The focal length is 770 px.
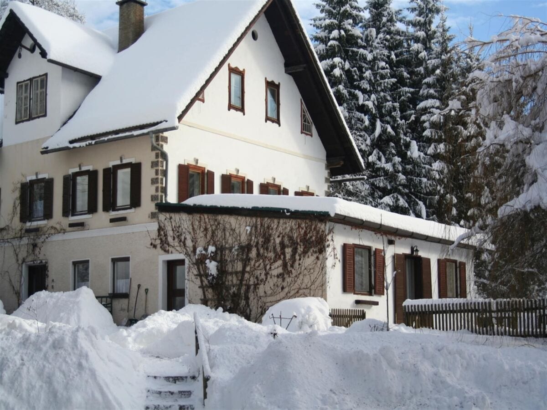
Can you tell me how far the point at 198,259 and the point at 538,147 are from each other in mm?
9695

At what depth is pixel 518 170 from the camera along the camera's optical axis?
43.2 ft

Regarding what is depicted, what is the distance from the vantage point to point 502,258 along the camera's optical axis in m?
12.9

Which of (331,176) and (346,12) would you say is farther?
(346,12)

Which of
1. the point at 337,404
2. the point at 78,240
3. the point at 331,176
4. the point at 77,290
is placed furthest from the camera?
the point at 331,176

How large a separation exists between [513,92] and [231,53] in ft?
36.1

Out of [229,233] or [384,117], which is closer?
[229,233]

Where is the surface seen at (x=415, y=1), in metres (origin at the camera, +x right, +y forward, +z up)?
(7.13, 38.47, 10.22)

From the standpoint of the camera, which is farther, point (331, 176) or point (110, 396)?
point (331, 176)

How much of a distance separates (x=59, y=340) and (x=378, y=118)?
91.7ft

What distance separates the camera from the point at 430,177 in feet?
116

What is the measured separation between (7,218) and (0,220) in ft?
1.27

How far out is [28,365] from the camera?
31.7ft

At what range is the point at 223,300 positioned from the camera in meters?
19.5

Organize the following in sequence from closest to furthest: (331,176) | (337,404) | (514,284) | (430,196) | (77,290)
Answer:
(337,404), (514,284), (77,290), (331,176), (430,196)

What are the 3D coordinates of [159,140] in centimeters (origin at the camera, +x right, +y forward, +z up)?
(-307, 2064, 174)

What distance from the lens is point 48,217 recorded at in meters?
23.5

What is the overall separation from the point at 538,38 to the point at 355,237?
8625mm

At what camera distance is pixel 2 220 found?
24891mm

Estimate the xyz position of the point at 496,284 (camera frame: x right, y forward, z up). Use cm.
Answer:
(378, 1301, -135)

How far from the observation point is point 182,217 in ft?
66.4

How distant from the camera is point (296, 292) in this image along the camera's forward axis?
19.4 metres

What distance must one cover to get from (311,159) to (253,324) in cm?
1281
